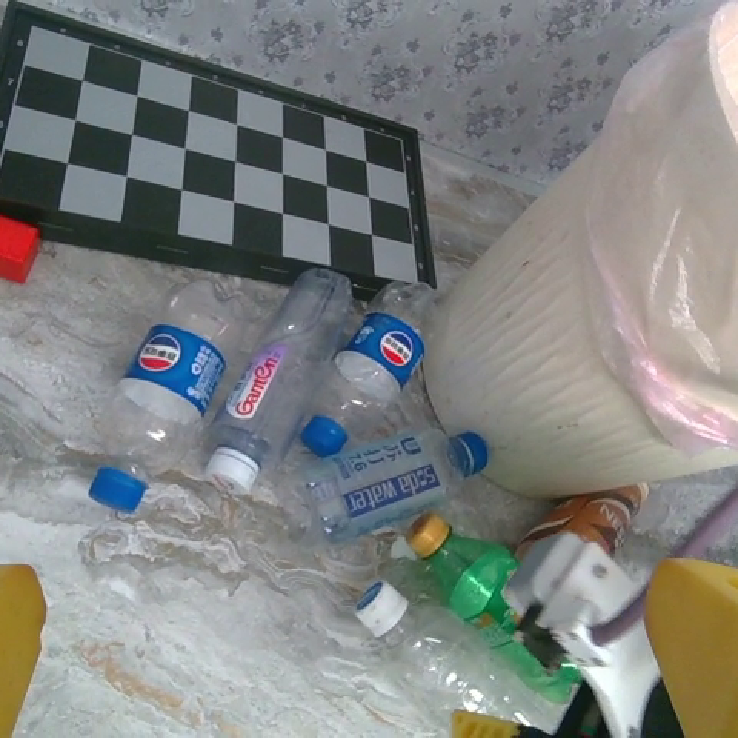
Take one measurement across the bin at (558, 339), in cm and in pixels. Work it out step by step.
Actual size ≈ 26.5 cm
Edges: (620, 85), (620, 485)
Size in pixels = 485 − 85 = 400 px
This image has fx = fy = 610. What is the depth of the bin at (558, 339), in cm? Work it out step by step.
Depth = focal length × actual size / size in pixels = 610 × 26.5 / 400 = 40.4 cm
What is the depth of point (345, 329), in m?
0.474
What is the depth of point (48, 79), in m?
0.438
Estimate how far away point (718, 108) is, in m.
0.272
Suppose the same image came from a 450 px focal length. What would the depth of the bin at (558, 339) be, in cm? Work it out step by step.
Depth = focal length × actual size / size in pixels = 450 × 26.5 / 400 = 29.8 cm
